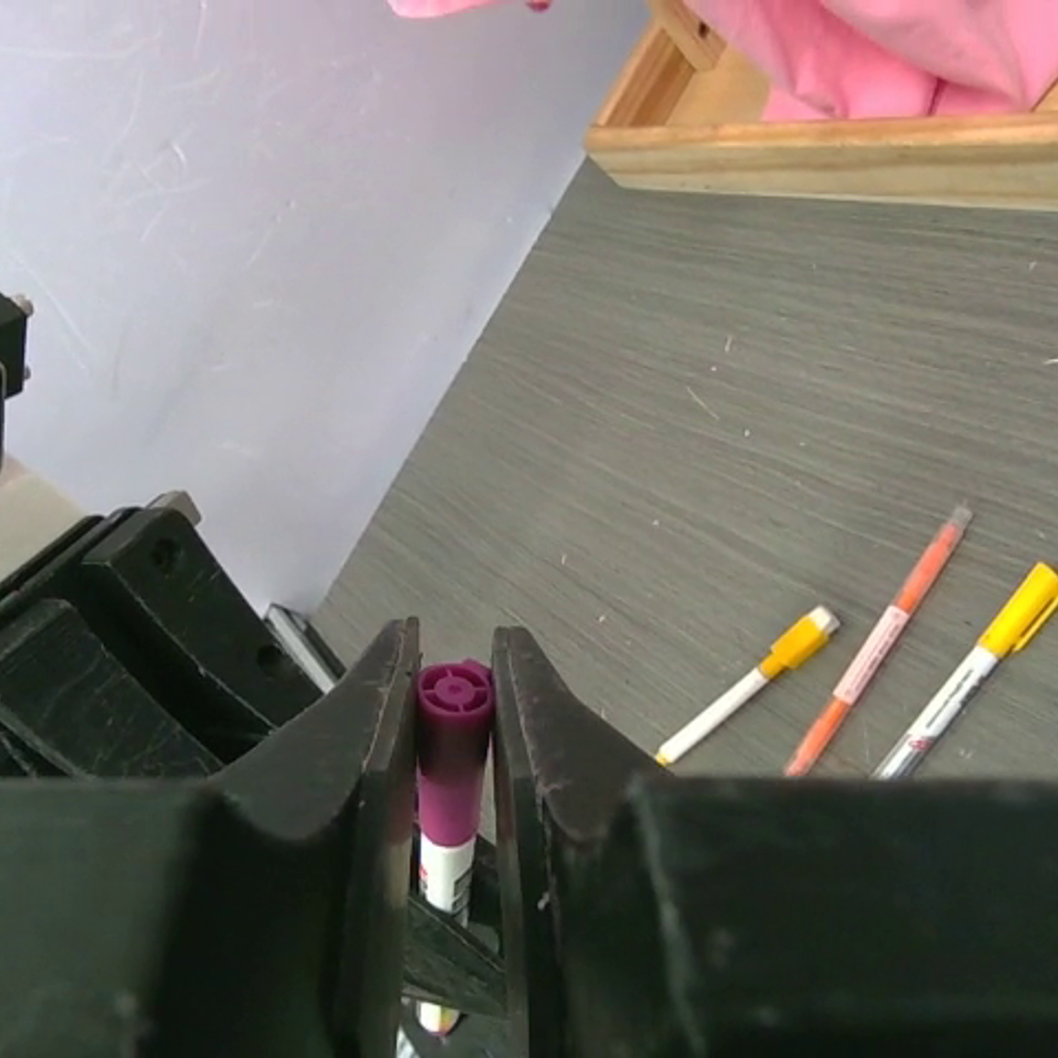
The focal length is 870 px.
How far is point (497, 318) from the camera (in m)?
0.711
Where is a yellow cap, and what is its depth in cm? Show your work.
Position in the image: (1041, 594)
Endpoints: (995, 653), (1056, 573)
Apparent size = sqrt((1056 - 995)**2 + (653 - 573)**2) = 101 px
Real size ~ 4.0 cm
Depth = focal length * real size / apparent size = 870 * 4.0 / 101 = 34.5 cm
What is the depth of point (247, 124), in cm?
62.3
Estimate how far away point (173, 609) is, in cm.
18.1
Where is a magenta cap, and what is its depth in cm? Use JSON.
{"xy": [452, 693], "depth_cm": 12.7}
